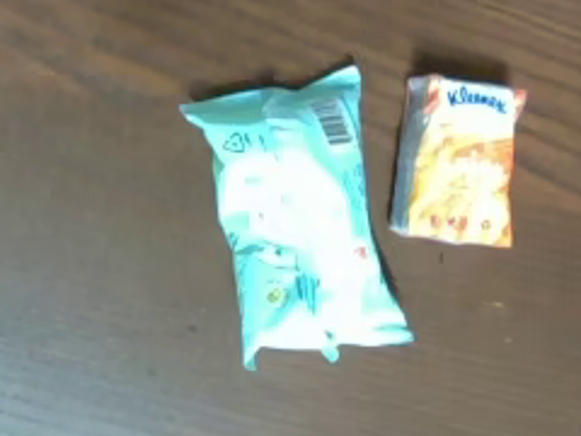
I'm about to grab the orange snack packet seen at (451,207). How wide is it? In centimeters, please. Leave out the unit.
4.9
